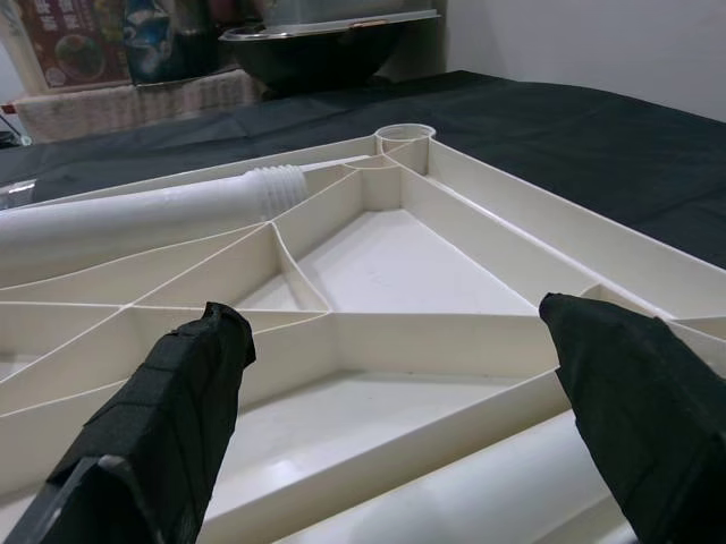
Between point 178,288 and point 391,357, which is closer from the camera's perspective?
point 391,357

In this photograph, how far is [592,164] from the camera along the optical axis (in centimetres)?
39.5

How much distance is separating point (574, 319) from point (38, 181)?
55.4 cm

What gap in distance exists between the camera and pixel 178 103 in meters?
0.94

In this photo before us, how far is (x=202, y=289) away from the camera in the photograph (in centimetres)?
24.9

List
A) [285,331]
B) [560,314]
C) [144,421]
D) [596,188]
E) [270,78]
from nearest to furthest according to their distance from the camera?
[144,421], [560,314], [285,331], [596,188], [270,78]

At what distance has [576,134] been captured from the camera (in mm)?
474

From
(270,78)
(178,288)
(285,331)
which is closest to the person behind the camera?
(285,331)

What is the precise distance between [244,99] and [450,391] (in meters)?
0.92

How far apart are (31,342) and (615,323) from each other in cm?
25.4

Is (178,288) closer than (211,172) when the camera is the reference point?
Yes

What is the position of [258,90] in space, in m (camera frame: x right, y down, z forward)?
(-0.218, -0.350, 0.919)

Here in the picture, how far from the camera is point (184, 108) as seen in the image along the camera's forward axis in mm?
943

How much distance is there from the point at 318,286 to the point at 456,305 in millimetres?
79

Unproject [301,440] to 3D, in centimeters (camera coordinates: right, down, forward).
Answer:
(-2.6, 6.8, 17.7)

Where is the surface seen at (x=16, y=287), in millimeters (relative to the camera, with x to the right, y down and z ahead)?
(-186, 12, 243)

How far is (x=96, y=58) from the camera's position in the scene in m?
0.89

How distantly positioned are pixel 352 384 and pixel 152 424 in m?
0.14

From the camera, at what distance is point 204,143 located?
0.56 metres

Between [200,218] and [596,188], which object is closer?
[200,218]

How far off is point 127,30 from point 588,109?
0.83 m

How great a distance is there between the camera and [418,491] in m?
0.13

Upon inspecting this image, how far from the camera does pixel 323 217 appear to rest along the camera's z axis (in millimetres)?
317
